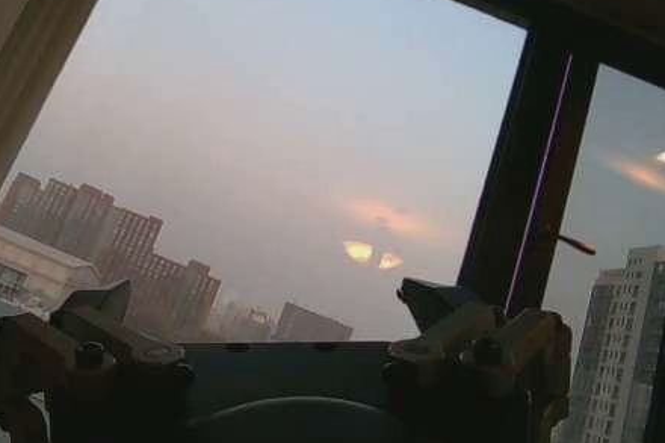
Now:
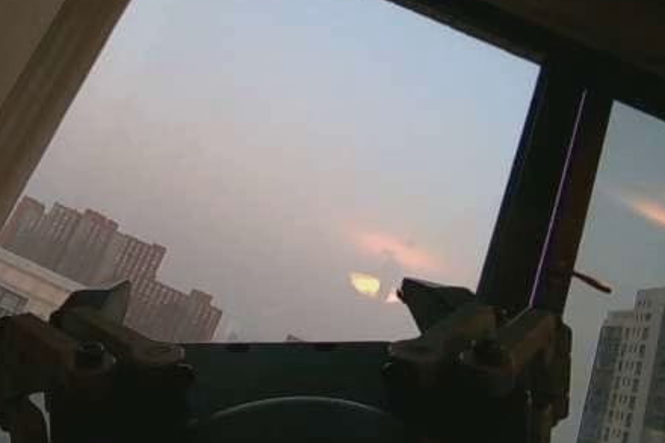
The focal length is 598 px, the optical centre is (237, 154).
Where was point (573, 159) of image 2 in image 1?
[560, 123]
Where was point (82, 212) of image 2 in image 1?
[78, 187]
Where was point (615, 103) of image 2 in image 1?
[601, 66]
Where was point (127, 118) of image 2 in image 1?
[115, 94]
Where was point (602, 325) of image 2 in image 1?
[593, 285]
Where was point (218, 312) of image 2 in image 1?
[216, 282]
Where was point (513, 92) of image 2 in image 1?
[500, 59]
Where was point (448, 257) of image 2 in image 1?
[438, 221]
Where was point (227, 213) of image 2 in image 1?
[217, 186]
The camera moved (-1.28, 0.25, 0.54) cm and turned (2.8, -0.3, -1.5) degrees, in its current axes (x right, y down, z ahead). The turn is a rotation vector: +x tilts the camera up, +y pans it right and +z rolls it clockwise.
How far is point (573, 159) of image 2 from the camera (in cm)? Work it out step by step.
In image 1: (560, 123)
Lens distortion: small
With the camera's turn undone = (560, 123) rotated by (-2.8, 0.3, 1.5) degrees = (564, 161)
Parallax in x = 564 - 573 = -9 px, too small to triangulate
Depth by eye: about 108.7 cm
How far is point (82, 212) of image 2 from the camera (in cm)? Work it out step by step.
In image 1: (78, 187)
Lens distortion: small
With the camera's turn undone = (78, 187) rotated by (-2.8, 0.3, 1.5) degrees = (80, 212)
Parallax in x = 80 - 82 = -2 px, too small to triangulate
Depth by eye: about 96.7 cm
